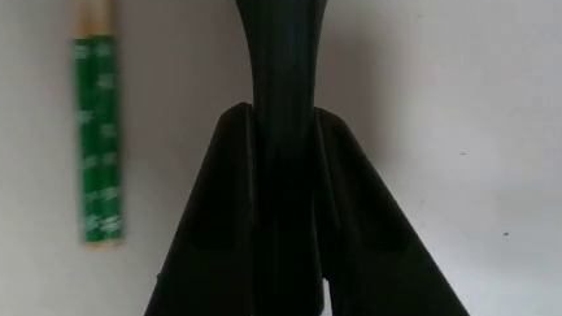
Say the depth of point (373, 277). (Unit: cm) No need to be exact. 8 centimetres
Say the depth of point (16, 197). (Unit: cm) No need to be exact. 15 centimetres
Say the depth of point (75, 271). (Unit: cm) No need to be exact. 16 centimetres
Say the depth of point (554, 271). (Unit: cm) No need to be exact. 18 centimetres
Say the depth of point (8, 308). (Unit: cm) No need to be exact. 16 centimetres
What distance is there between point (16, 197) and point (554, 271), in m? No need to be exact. 0.21 metres
